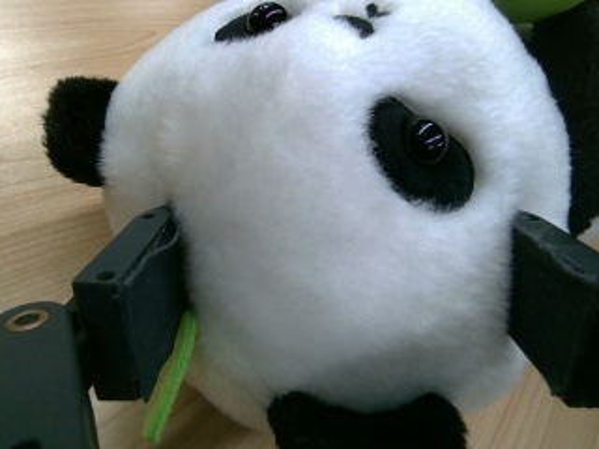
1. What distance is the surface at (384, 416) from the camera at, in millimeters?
79 mm
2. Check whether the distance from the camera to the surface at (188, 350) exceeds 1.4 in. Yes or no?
yes
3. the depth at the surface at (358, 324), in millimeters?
75 mm
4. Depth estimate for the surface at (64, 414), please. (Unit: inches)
1.9 in
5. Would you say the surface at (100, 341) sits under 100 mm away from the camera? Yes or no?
yes
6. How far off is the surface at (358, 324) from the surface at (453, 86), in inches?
2.3 in
